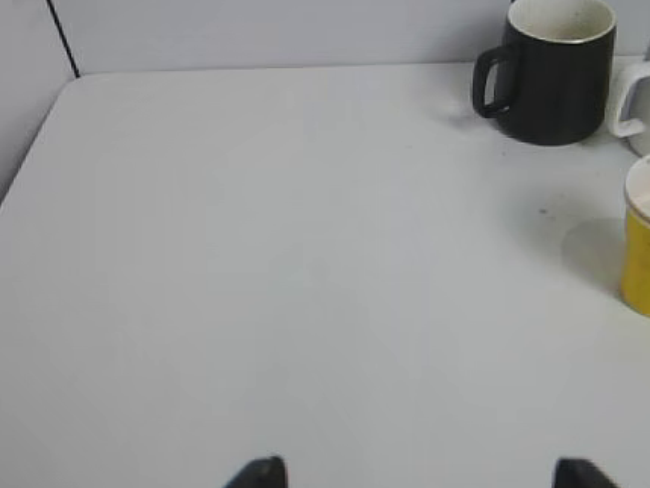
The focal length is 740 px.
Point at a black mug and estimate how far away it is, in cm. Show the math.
Position in the image: (552, 64)
Endpoints: (477, 58), (609, 75)
Apparent size = sqrt((609 - 477)^2 + (75 - 58)^2) = 133 px
Actual size ≈ 10.3 cm
Depth = focal length * actual size / apparent size = 740 * 10.3 / 133 = 57.3 cm
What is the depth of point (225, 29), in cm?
63.3
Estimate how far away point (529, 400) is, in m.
0.42
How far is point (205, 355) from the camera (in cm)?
44.4
